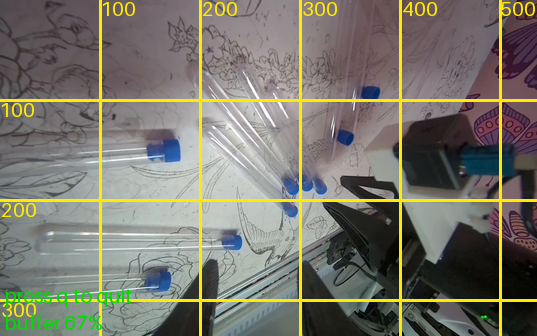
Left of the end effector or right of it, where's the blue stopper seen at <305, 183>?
right

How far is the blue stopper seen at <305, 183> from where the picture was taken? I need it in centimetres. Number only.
23.4

